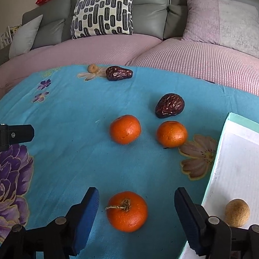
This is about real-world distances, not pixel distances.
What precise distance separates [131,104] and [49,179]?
0.16m

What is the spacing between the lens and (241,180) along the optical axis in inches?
5.30

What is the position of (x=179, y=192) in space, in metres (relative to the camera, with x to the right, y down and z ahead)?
(0.033, 0.041, 0.093)

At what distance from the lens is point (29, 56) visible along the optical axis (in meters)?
0.81

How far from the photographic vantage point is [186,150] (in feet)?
0.59

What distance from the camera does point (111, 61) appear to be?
1.543 feet

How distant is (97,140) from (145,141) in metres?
0.06

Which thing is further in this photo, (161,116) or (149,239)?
(161,116)

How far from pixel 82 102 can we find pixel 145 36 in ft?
2.27

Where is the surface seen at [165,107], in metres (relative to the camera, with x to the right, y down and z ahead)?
(0.050, -0.032, 0.211)

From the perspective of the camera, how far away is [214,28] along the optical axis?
49.6 centimetres

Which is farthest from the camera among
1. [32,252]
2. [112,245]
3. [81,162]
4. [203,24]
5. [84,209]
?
[203,24]

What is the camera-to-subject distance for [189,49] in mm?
456

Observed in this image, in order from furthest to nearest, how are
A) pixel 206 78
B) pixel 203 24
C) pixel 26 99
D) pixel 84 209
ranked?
pixel 203 24 → pixel 206 78 → pixel 26 99 → pixel 84 209

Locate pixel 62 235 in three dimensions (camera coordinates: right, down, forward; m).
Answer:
(-0.035, 0.052, 0.060)

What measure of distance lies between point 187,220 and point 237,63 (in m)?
0.49

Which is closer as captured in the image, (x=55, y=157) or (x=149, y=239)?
(x=149, y=239)

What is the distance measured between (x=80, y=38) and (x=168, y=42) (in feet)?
1.61

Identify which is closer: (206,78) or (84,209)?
(84,209)

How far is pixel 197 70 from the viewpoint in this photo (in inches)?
14.18

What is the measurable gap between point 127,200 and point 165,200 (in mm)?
44

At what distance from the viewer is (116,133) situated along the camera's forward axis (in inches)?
7.11

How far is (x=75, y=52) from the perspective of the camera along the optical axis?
1.827ft
